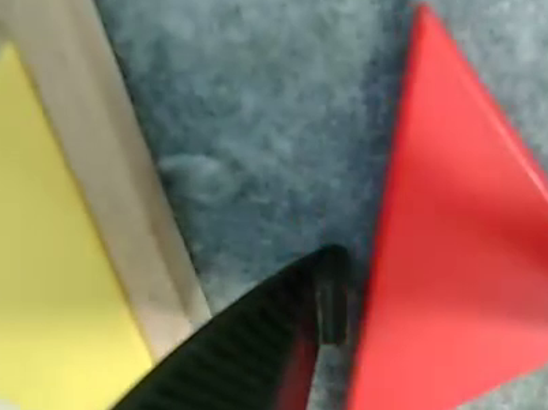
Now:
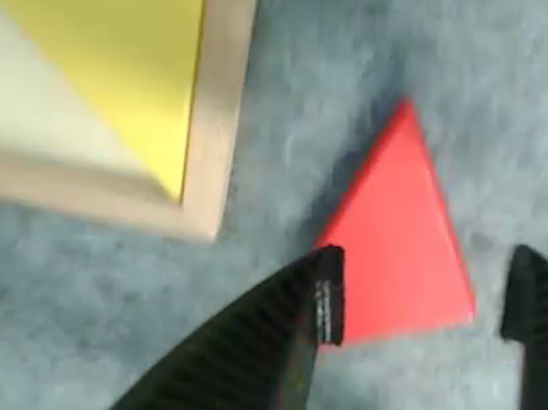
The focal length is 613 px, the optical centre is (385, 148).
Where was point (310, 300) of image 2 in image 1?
on the gripper
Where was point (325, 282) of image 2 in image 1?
on the gripper
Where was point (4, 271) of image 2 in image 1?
out of view
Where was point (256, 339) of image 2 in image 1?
on the gripper
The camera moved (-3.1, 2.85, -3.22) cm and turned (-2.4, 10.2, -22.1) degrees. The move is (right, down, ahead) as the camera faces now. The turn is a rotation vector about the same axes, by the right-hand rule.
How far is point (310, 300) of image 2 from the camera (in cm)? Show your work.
Same point in image 1: it moves with the camera, so can't triangulate
Estimated depth ≈ 10.8 cm
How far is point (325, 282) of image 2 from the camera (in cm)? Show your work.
Same point in image 1: it moves with the camera, so can't triangulate
Estimated depth ≈ 11.2 cm
